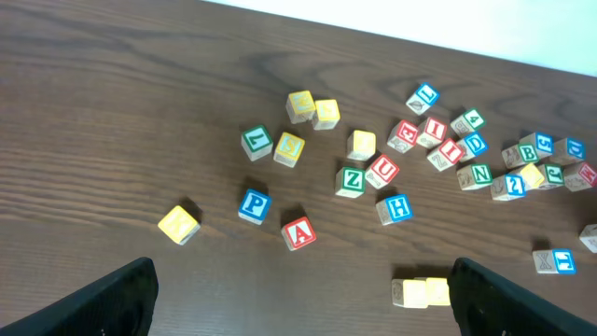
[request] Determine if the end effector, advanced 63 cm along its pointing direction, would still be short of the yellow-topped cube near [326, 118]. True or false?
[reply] false
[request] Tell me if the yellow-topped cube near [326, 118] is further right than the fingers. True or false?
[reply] true
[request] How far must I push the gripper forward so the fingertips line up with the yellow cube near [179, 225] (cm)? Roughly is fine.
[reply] 20
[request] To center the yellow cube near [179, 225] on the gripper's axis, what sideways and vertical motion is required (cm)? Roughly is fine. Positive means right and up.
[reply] -13, -13
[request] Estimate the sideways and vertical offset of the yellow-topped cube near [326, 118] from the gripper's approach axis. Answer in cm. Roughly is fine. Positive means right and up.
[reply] 3, -5
